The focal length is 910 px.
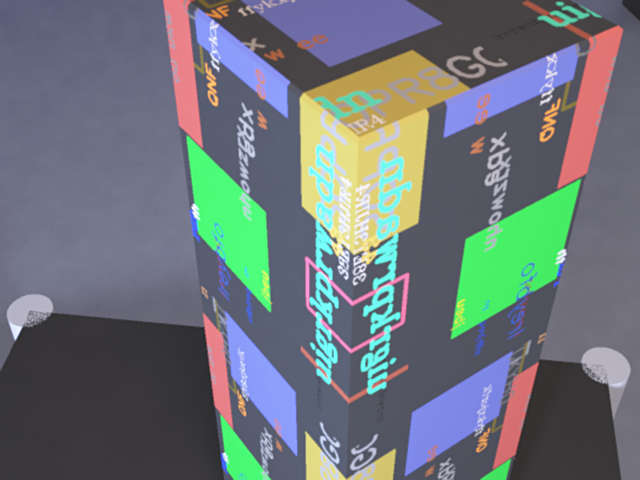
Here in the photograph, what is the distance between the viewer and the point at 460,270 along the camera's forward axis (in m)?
0.20

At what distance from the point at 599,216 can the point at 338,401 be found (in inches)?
78.37

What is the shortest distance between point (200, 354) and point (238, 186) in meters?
0.19

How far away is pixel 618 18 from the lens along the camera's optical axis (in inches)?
108.64

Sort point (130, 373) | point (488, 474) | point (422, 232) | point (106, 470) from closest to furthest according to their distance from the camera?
point (422, 232), point (488, 474), point (106, 470), point (130, 373)

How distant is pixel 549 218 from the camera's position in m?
0.21

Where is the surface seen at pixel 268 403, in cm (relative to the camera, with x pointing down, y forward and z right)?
(4.4, 24.7, -1.4)

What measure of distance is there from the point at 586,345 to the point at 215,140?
1707 millimetres

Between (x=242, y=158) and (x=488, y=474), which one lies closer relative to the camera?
(x=242, y=158)

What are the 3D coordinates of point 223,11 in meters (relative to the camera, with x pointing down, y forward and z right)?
(-0.046, 0.184, -0.020)

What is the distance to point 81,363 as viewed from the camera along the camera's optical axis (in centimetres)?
38.0

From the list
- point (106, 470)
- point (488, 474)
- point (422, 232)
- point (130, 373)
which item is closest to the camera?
point (422, 232)

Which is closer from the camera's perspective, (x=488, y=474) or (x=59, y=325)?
(x=488, y=474)

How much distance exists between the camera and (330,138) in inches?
6.28

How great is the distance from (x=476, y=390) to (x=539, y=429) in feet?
0.43

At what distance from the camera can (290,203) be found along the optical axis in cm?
18.4

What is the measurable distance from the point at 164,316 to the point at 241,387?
1629 mm

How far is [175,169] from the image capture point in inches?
87.21

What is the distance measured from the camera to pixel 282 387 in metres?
0.23

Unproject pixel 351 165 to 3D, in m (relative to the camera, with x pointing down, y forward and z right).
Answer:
(-0.013, 0.157, 0.005)

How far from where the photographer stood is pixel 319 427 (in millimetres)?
222

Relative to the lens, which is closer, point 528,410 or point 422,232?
point 422,232

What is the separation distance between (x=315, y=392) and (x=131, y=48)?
254.5cm
